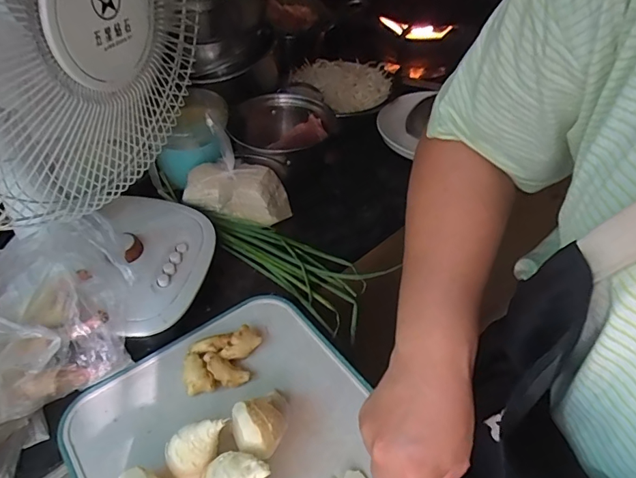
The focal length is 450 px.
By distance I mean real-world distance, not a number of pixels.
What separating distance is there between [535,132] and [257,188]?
1.216 feet

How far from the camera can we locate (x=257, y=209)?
2.012 feet

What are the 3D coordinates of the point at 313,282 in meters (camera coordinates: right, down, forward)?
(-0.007, 0.055, 0.555)

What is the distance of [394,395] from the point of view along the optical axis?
0.32 meters

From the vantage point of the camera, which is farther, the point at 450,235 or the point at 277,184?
the point at 277,184

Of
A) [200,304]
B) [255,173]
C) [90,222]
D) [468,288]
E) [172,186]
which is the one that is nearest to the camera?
[468,288]

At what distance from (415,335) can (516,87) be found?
0.568 ft

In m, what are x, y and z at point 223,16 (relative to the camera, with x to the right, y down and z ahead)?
(-0.134, -0.308, 0.650)

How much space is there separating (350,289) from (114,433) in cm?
30.0

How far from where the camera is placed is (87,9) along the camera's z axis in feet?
0.92

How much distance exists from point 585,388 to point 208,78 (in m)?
0.64

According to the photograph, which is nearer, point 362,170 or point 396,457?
point 396,457

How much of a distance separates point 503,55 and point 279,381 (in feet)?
1.13

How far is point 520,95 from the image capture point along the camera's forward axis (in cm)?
28.9

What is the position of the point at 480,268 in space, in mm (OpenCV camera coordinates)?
(116, 22, 330)

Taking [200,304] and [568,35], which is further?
[200,304]

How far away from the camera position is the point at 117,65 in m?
0.31

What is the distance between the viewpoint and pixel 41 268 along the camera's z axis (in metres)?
0.40

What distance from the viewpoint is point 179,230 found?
0.56 meters

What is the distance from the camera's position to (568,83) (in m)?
0.26

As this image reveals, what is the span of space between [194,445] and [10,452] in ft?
0.59

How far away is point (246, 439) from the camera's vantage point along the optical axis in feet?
1.22

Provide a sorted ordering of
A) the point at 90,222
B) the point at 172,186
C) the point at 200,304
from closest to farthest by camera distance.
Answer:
1. the point at 90,222
2. the point at 200,304
3. the point at 172,186
